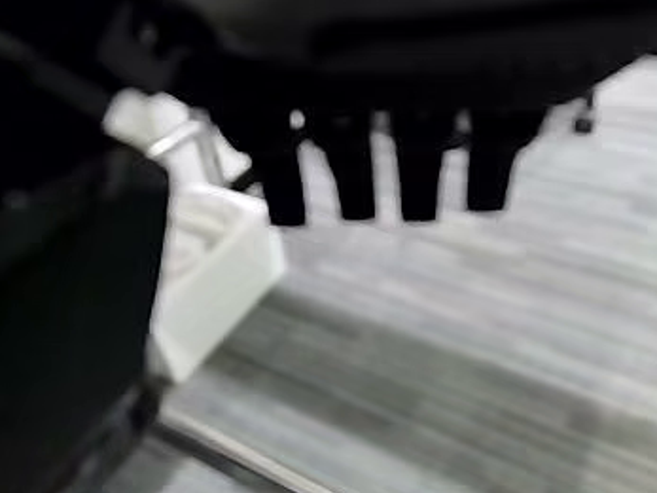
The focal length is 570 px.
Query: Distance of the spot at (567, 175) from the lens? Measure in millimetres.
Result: About 981 mm
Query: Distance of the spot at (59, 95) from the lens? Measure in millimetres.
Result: About 73 mm
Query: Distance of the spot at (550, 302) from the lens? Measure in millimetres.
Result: About 791 mm
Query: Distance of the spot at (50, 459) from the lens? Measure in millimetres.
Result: About 77 mm
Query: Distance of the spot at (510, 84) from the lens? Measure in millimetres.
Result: About 60 mm
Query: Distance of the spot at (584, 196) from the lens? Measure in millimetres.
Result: About 936 mm
